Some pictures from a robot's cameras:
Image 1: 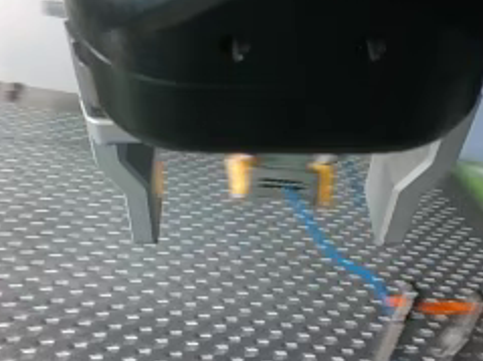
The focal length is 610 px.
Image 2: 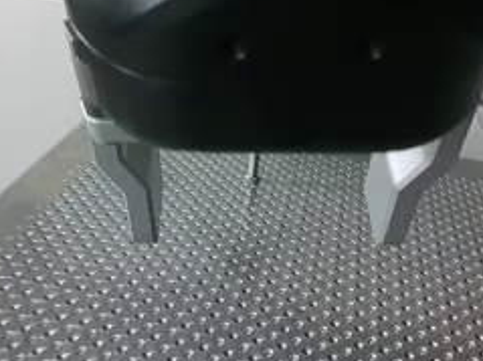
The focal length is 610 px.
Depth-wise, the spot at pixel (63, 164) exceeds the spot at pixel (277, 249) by 10.9 cm.
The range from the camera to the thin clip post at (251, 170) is 72.7 cm.
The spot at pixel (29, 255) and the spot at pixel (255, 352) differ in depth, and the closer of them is the spot at pixel (255, 352).
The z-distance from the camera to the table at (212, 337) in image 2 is 49.1 cm.
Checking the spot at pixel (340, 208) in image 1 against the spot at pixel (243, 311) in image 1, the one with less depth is the spot at pixel (243, 311) in image 1.
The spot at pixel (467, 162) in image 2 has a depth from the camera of 83.0 cm.
